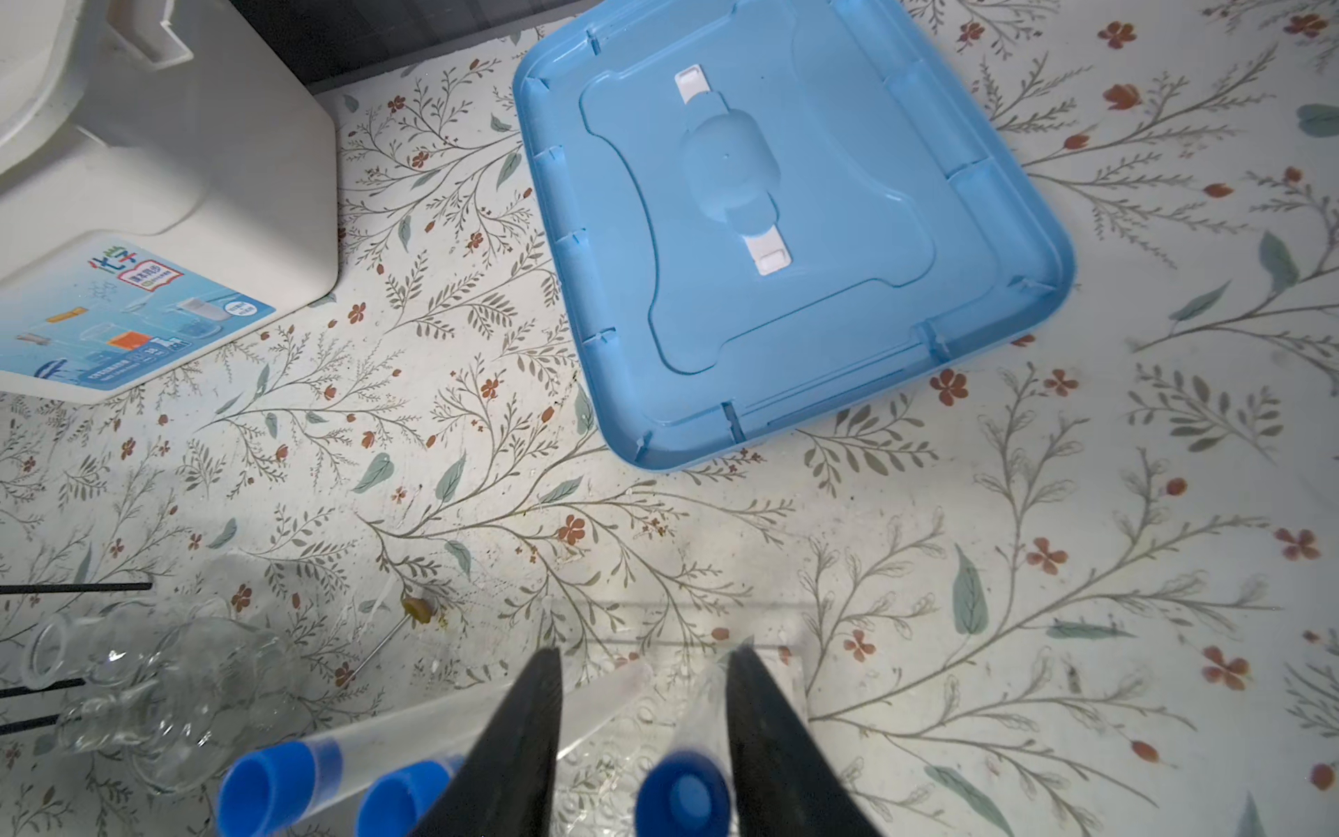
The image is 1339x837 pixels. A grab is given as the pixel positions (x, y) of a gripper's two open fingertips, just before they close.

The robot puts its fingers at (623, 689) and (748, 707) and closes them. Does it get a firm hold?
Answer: No

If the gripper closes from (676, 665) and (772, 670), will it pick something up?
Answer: No

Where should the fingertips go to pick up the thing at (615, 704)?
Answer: [[559, 677], [673, 704]]

